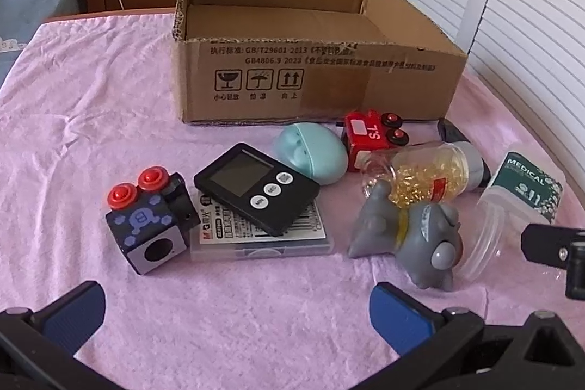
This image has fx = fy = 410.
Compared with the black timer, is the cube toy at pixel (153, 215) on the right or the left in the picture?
left
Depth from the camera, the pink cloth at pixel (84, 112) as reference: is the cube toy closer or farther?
closer
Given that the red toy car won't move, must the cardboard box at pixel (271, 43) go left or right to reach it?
right
